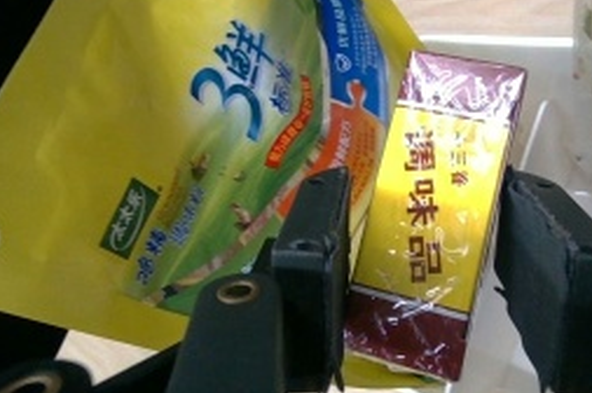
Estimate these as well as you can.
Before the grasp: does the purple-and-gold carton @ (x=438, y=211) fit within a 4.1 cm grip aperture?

yep

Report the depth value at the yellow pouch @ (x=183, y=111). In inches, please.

roughly 5.0 in

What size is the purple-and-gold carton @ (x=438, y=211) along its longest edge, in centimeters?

roughly 5.9 cm

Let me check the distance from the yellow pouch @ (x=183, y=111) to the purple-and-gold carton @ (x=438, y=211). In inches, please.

roughly 2.9 in

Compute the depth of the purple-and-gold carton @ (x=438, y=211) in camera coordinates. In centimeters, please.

roughly 9.4 cm

